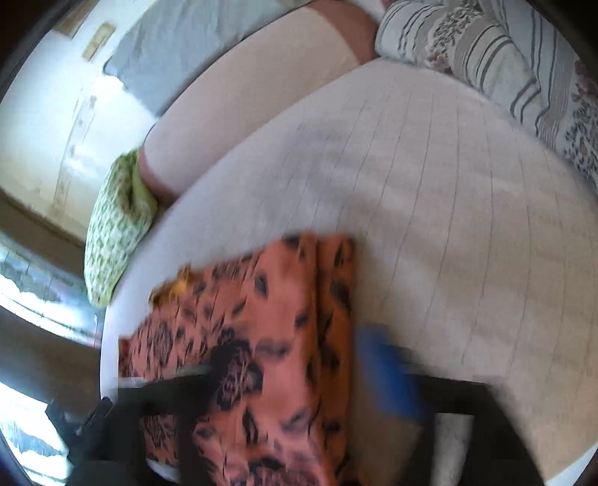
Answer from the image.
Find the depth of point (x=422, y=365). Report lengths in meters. 0.135 m
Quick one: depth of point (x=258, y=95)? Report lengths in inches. 15.7 in
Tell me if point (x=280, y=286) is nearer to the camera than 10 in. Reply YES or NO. YES
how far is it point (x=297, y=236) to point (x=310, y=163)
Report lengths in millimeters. 147 mm
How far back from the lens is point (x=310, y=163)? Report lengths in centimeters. 29.2 cm
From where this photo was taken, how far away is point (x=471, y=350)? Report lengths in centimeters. 11.9 cm
